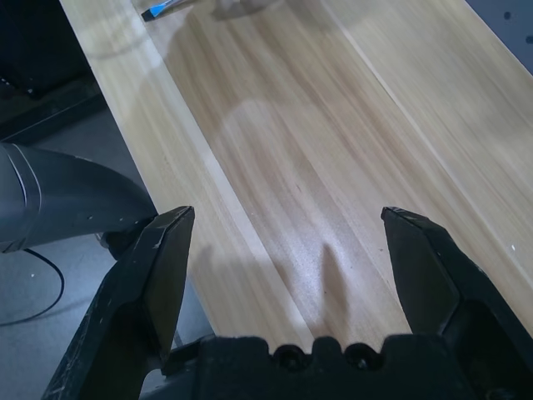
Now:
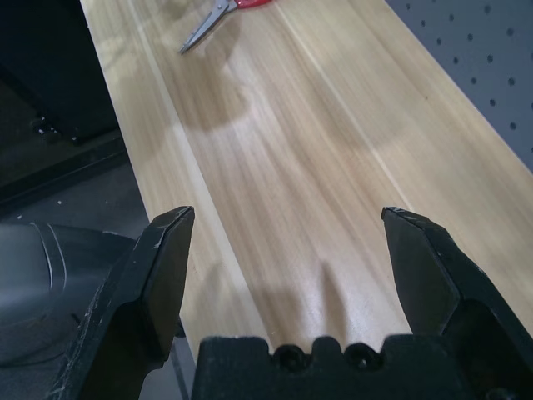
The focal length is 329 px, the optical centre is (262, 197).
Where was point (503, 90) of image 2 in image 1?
out of view
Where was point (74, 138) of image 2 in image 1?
[30, 91]
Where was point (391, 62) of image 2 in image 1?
out of view
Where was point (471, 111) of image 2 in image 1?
out of view
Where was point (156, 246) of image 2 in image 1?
on the gripper
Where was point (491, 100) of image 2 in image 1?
out of view
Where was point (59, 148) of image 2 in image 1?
[15, 103]
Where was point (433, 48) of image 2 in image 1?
out of view
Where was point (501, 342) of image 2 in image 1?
on the gripper
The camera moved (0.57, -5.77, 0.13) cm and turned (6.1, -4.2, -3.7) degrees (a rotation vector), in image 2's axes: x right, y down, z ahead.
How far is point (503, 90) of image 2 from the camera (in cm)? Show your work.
Same point in image 1: out of view, so can't triangulate
Depth by eye ≈ 23.9 cm
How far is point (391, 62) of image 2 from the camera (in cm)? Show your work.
Same point in image 1: out of view, so can't triangulate
Depth by eye ≈ 29.7 cm
